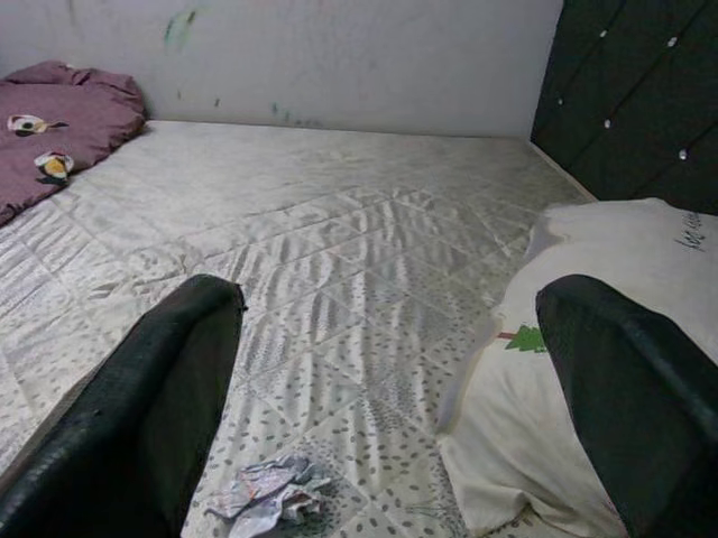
Would you say the point at x=361, y=420 or the point at x=574, y=340 is farther from the camera?
Answer:
the point at x=361, y=420
Determine whether the point at x=479, y=283 is positioned at a distance of less than 38 centimetres from the camera.
Answer:
no
which one is more distant the point at x=618, y=86 or the point at x=247, y=475
Answer:
the point at x=618, y=86
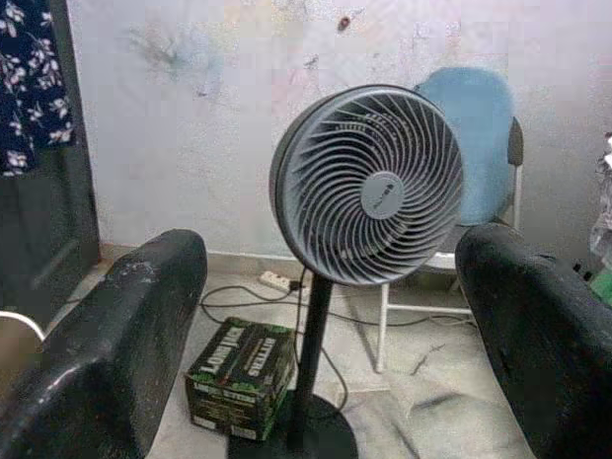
Would you say the point at x=20, y=15 or the point at x=294, y=226 is farther from the camera?
Answer:
the point at x=20, y=15
Determine whether the point at x=156, y=71 is positioned at a distance of less than 200 centimetres from the camera.
Answer:
yes
which one is more distant the point at x=198, y=442 or the point at x=436, y=31
Answer:
the point at x=436, y=31
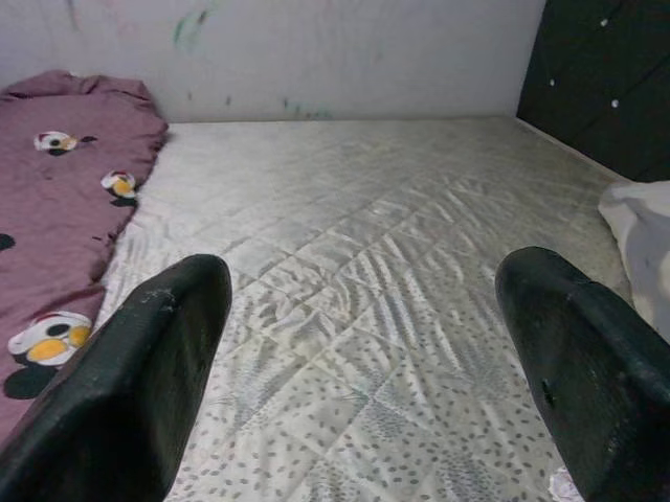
Would you say the point at x=70, y=165 or the point at x=613, y=211 is farther from the camera?
Answer:
the point at x=70, y=165
Determine whether the point at x=200, y=270 is positioned at a distance of less than 20 centimetres from the camera.
Answer:
yes
which one is more distant the point at x=237, y=257 or the point at x=101, y=88
Answer:
the point at x=101, y=88
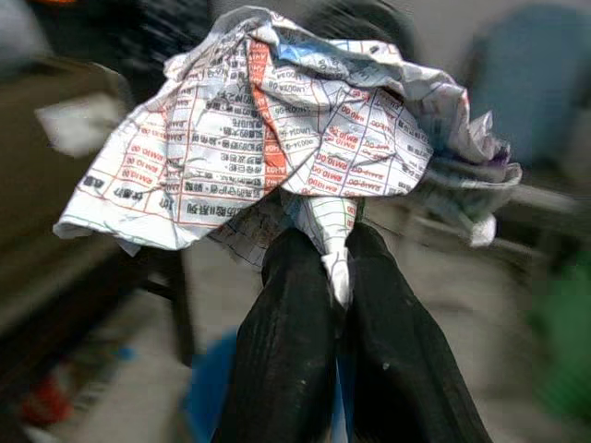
Would you say the point at x=108, y=90 or the point at x=276, y=102 is farther from the camera?
Answer:
the point at x=108, y=90
Determine whether the point at x=39, y=108 is positioned at a distance of less than 70 centimetres from the camera.
Answer:
yes
which one is more distant the point at x=565, y=308 or the point at x=495, y=203
Answer:
the point at x=565, y=308
